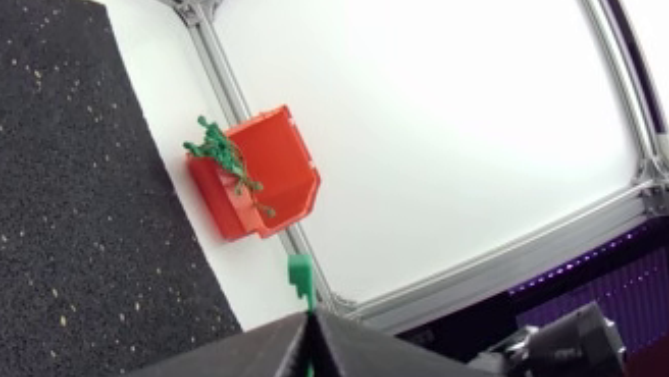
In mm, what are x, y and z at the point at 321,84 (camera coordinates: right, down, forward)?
(-24, -199, 869)

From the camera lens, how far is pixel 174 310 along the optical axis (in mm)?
401

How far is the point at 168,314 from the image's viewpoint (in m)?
0.390

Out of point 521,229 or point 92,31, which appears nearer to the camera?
point 92,31

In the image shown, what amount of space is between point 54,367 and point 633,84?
3.323 feet

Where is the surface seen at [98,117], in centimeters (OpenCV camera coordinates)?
(-22.6, -7.0, 40.2)

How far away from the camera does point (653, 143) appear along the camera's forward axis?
795 mm

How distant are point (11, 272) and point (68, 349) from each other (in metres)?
0.064

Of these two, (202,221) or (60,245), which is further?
(202,221)

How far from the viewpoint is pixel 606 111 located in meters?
0.827

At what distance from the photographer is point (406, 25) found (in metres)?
0.838

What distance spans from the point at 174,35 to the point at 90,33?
0.326 meters

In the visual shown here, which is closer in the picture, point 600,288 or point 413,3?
point 413,3

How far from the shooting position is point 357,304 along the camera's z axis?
35.89 inches

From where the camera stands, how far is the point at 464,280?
85.3 cm

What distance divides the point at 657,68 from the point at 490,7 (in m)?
0.351

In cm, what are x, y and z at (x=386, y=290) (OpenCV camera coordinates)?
(10.6, 20.5, 91.6)

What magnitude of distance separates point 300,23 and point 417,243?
485 millimetres

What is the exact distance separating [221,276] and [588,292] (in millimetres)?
2680

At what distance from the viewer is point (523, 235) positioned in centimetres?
87.6

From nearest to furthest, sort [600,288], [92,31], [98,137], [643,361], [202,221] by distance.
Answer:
[98,137] < [92,31] < [202,221] < [643,361] < [600,288]

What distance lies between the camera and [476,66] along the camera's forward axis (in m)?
0.839

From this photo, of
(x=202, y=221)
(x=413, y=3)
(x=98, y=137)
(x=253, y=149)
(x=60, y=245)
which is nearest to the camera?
(x=60, y=245)
